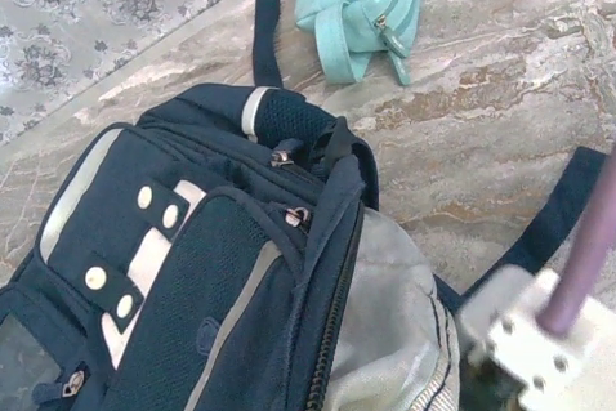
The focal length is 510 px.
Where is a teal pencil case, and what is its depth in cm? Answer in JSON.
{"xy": [360, 7], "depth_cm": 37.8}
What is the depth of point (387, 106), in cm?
41.3
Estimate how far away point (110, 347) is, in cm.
31.7
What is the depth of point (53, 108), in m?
0.533
